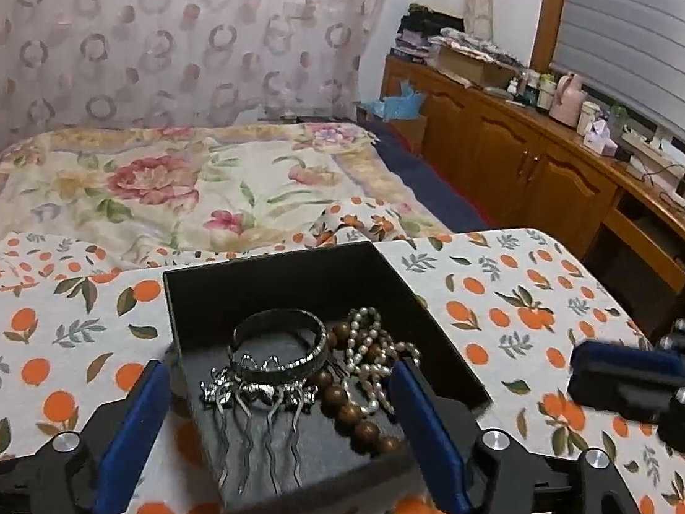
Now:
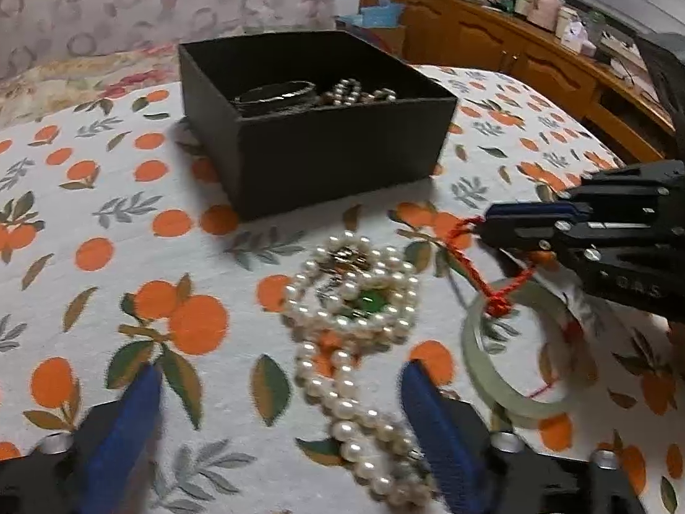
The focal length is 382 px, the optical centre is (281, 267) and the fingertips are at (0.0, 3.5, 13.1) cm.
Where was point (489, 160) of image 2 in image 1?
[510, 404]
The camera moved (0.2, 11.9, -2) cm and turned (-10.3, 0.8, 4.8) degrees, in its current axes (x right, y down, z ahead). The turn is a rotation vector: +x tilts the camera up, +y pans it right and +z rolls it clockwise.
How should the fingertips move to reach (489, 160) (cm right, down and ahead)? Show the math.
In image 1: (510, 404)
Lens distortion: too large to triangulate
Depth ≈ 24.5 cm
Right of the camera ≈ 15.4 cm
Down from the camera ≈ -7.9 cm
From the fingertips = (right, down, depth) − fingertips = (15.4, -7.9, 24.5) − (0.0, 3.5, 13.1) = (15.4, -11.4, 11.4) cm
Would closing now pinch that exact spot? no
